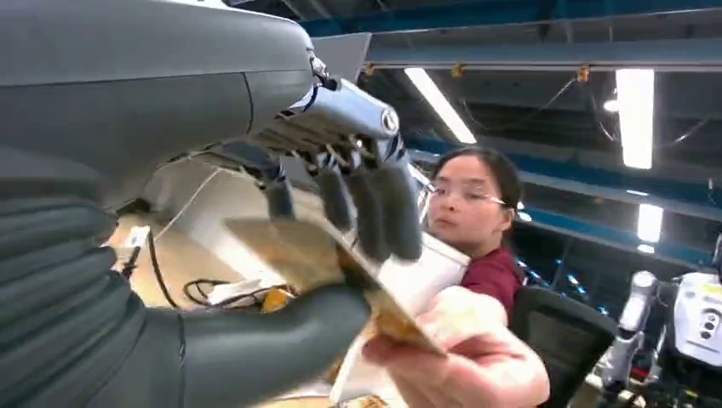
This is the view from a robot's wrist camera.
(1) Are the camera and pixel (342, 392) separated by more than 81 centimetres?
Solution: No.
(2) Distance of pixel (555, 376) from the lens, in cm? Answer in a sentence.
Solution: Pixel (555, 376) is at a depth of 81.9 centimetres.
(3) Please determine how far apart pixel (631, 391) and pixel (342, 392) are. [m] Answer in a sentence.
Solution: Taking depth into account, pixel (631, 391) and pixel (342, 392) are 1.883 metres apart.
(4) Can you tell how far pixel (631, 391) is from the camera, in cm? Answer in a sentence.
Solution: The range from the camera to pixel (631, 391) is 169.1 centimetres.
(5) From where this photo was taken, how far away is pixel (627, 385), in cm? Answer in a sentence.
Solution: Pixel (627, 385) has a depth from the camera of 171.5 centimetres.
